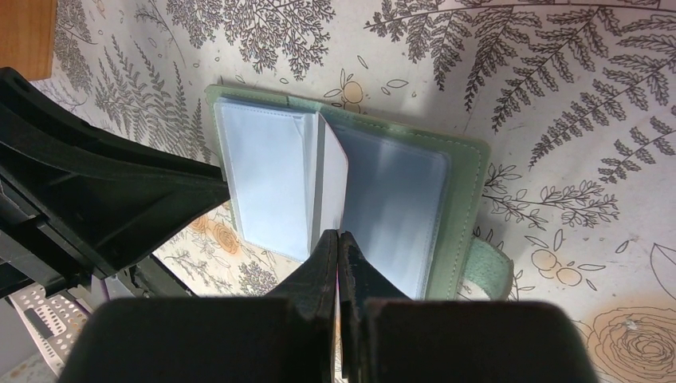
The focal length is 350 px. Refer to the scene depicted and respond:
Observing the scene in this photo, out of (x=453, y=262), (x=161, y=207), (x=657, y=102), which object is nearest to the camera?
(x=657, y=102)

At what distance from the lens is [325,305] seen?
0.239 ft

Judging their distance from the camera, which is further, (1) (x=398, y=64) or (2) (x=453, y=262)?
(2) (x=453, y=262)

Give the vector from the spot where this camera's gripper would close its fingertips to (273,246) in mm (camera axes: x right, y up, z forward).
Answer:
(-43, -14, 73)

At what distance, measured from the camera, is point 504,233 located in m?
0.14

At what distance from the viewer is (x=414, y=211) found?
157 mm

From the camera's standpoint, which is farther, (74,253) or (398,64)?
(74,253)

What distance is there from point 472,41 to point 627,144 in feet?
0.19

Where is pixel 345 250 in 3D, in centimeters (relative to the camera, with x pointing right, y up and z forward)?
(0.1, -1.8, 11.6)

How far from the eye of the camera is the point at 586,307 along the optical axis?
0.439 feet

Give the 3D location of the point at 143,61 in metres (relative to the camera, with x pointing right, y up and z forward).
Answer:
(-0.137, 0.093, 0.236)

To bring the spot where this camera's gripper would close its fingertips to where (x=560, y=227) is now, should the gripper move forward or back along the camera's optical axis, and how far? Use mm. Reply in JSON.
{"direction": "back", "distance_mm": 22}

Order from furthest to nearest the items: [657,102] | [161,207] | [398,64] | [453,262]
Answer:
[161,207]
[453,262]
[398,64]
[657,102]

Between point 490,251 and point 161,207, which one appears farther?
point 161,207

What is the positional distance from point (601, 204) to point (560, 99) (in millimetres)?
39

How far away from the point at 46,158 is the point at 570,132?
8.09 inches

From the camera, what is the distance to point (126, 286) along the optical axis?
47.0 cm

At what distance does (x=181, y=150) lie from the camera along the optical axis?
0.26 meters

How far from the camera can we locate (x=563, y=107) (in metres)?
0.11

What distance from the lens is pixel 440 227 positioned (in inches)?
6.06

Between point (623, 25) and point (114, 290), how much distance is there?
0.62 metres

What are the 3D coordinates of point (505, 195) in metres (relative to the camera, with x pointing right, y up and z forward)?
(0.064, 0.000, 0.134)

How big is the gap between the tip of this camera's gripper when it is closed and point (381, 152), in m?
0.04

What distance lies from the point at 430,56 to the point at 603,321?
12.2 centimetres

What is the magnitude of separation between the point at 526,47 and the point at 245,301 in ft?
0.39

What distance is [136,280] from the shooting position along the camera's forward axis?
0.43 metres

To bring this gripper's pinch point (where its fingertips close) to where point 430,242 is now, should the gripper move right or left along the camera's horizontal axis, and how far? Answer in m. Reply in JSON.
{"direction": "right", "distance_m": 0.042}
